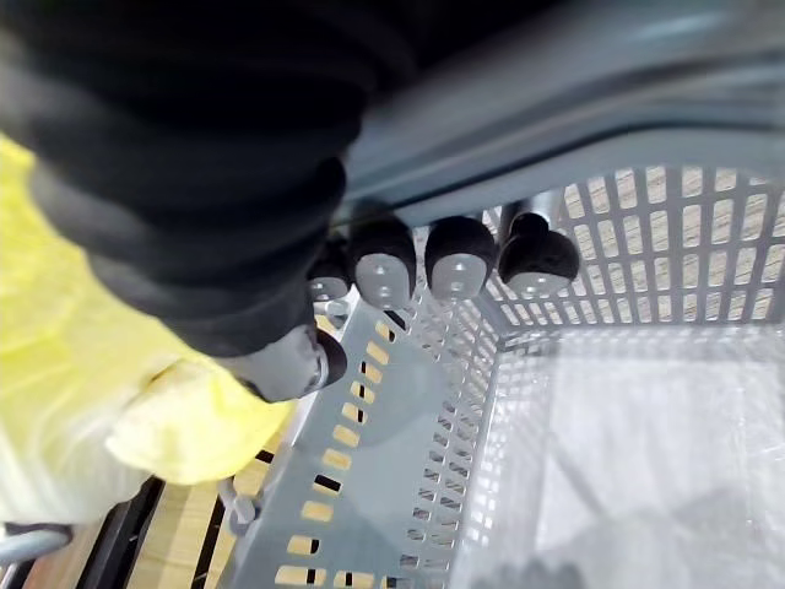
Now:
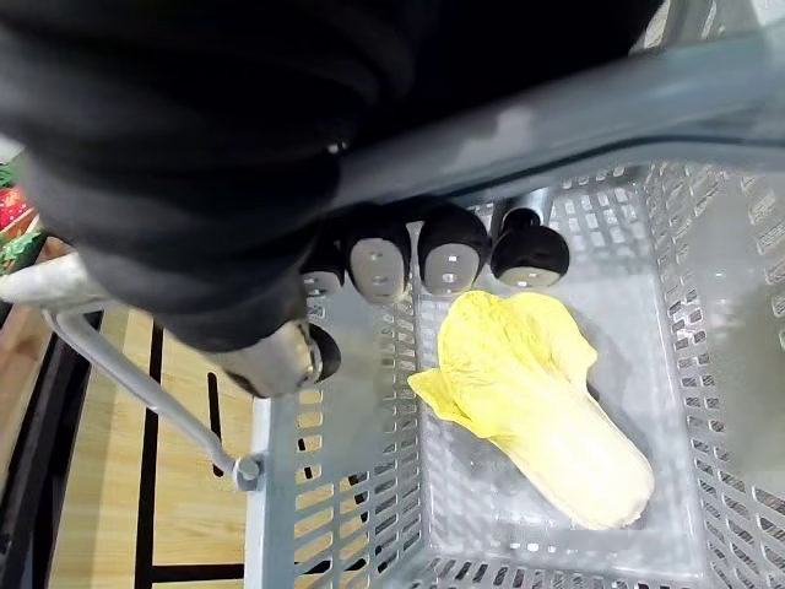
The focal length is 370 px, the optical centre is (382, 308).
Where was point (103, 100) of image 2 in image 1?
on the gripper
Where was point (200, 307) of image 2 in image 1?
on the gripper
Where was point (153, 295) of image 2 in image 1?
on the gripper
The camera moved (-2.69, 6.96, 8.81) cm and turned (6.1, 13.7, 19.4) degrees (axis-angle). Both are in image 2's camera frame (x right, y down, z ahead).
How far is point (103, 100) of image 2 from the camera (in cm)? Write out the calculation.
In image 1: it moves with the camera, so can't triangulate
Estimated depth ≈ 4.0 cm
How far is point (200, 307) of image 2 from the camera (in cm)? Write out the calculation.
In image 1: it moves with the camera, so can't triangulate
Estimated depth ≈ 6.4 cm
